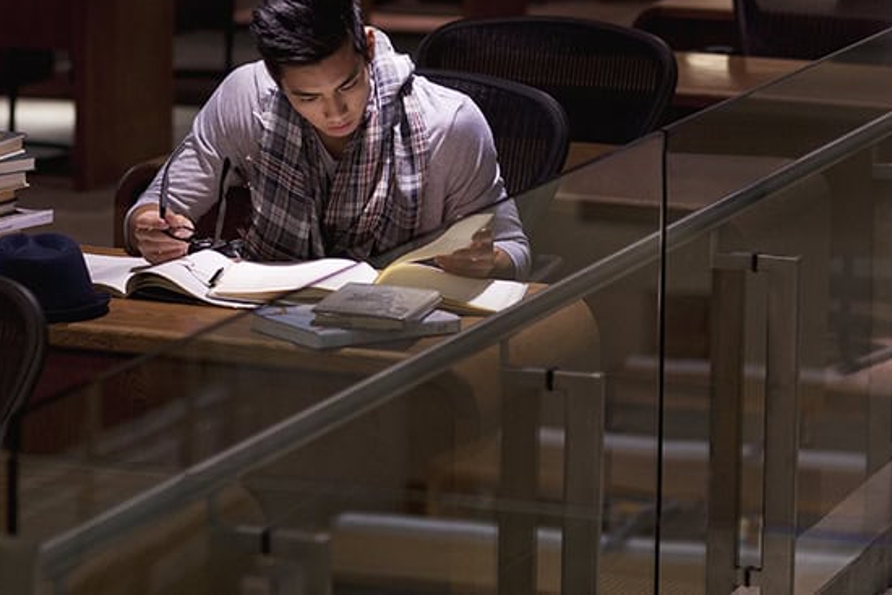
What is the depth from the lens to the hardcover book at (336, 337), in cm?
375.0
